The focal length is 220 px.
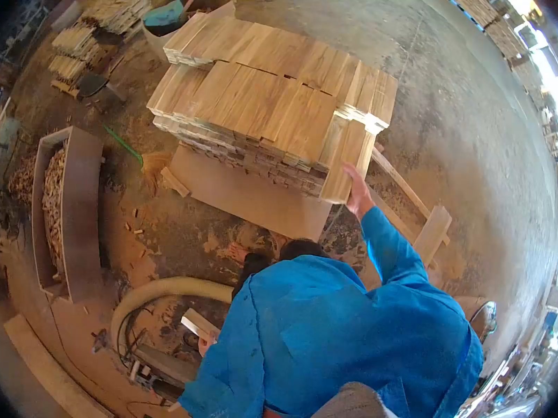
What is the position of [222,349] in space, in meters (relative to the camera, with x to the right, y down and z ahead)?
(-0.093, 0.233, 0.292)

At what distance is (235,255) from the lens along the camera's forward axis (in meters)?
1.443

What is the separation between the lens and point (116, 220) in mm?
1364

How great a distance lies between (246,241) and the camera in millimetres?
1455

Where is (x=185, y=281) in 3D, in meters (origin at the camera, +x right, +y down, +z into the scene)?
(-0.690, 0.540, 1.426)

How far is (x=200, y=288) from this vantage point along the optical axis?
1.437 metres

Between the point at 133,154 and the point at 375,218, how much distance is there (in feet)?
5.674

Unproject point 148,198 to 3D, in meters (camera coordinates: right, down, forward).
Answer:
(-0.989, -0.078, 1.414)

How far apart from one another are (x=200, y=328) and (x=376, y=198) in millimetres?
1486

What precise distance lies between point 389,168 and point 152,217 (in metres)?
1.797

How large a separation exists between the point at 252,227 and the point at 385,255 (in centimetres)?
110.4

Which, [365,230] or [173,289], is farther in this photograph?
[173,289]

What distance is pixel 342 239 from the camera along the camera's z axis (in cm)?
154.6

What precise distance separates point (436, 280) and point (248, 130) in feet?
6.774

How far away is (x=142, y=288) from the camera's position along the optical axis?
4.541ft

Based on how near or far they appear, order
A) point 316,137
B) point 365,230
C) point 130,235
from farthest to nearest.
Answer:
point 130,235, point 316,137, point 365,230

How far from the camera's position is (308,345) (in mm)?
209

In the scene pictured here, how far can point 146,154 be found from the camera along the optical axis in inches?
55.05

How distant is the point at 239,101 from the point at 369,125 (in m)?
0.470

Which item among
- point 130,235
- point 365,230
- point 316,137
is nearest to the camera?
point 365,230

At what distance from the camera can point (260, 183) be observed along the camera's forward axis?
2437 mm
